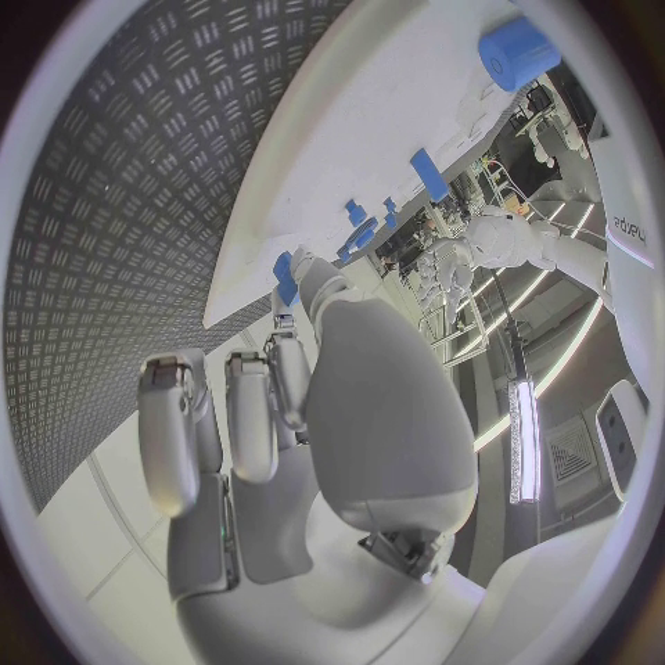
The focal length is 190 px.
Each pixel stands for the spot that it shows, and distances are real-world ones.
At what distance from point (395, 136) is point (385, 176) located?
0.048 m

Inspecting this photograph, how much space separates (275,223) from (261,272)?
0.078m

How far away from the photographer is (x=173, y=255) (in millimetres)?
74

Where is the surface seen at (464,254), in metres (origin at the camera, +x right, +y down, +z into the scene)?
(0.309, -0.140, 0.335)

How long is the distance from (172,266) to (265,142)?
0.230 ft

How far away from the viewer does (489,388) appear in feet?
6.711

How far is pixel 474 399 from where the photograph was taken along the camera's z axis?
2148 millimetres

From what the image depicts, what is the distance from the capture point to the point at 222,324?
0.198 m

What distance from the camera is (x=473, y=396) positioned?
2.176m

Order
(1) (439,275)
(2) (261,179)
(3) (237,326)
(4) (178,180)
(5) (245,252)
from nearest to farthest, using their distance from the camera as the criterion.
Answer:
(4) (178,180)
(2) (261,179)
(5) (245,252)
(3) (237,326)
(1) (439,275)

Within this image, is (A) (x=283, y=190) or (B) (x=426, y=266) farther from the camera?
(B) (x=426, y=266)

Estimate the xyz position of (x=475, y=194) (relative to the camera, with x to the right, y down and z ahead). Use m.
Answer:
(2.232, -1.653, 1.957)

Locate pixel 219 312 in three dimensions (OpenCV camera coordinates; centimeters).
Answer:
(-9.9, -1.5, 15.7)

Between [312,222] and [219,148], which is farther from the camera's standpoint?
[312,222]

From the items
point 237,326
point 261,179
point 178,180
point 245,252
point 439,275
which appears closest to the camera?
point 178,180

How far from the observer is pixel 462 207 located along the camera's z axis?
0.632 meters

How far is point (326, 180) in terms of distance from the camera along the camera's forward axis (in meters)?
0.085

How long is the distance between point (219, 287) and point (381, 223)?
355 mm

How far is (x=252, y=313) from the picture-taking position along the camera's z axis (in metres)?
0.257

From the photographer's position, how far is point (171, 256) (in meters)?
0.073

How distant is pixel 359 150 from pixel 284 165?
42 millimetres

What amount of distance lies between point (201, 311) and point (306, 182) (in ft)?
0.404

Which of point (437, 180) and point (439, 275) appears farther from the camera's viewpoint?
point (439, 275)
